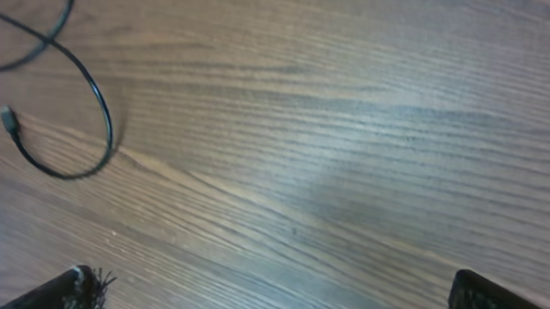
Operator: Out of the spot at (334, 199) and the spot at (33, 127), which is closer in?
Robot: the spot at (334, 199)
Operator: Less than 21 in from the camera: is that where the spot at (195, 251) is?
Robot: yes
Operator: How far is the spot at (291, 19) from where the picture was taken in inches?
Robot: 12.6 in
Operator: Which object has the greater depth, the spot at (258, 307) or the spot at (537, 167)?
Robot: the spot at (258, 307)
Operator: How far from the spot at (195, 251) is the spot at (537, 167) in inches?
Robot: 11.7 in
